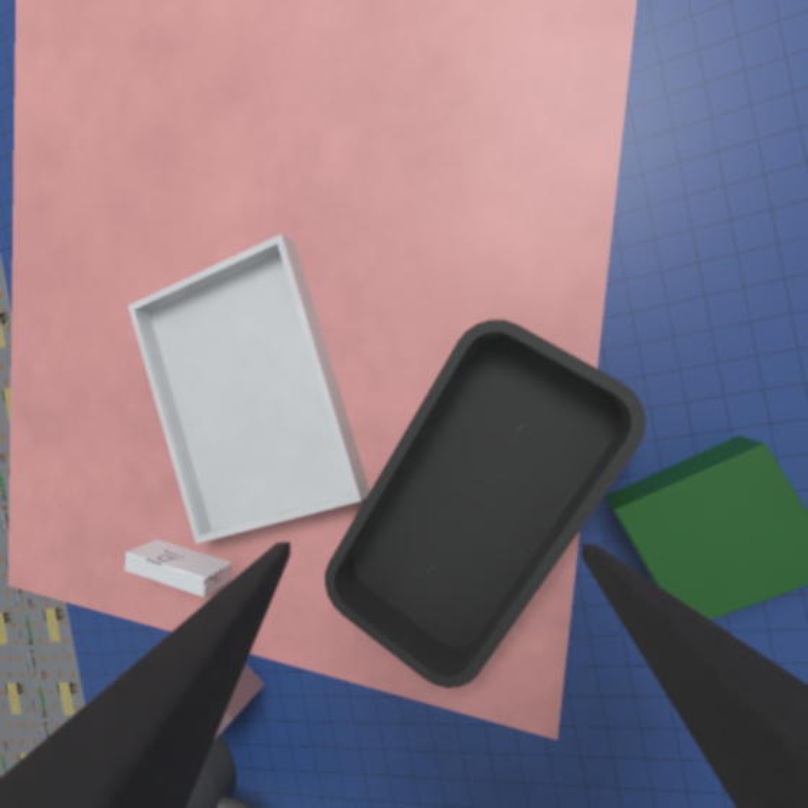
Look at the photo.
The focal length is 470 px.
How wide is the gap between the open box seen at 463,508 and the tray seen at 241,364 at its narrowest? 4 mm
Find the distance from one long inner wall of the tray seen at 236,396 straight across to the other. 96 mm
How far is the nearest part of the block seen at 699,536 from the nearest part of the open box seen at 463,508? 7 mm
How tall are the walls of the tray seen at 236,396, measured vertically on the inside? 10 mm
